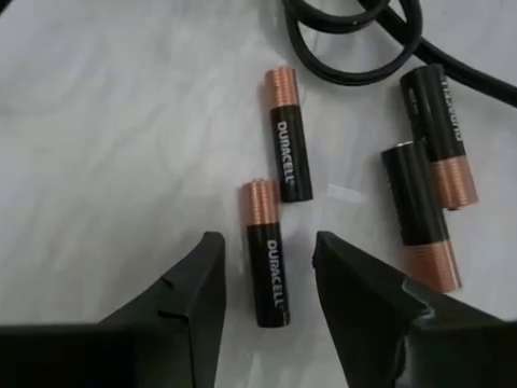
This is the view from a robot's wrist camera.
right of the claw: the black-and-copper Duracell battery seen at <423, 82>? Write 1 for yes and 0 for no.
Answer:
1
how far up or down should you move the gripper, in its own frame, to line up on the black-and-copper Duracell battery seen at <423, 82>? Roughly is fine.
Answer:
up by 5cm
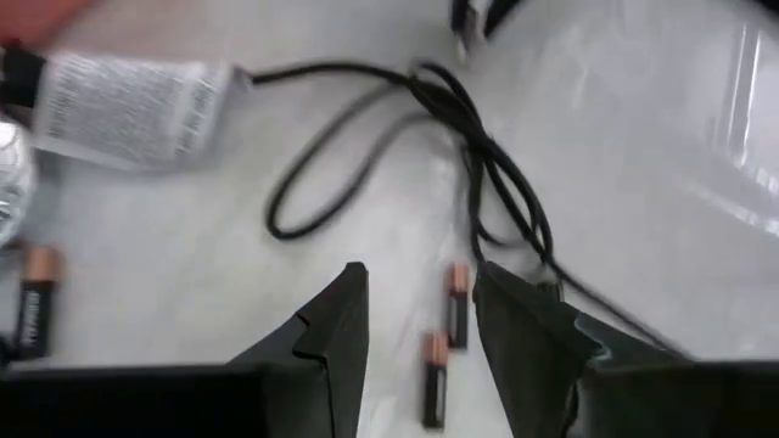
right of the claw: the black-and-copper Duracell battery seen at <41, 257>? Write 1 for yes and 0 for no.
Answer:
0
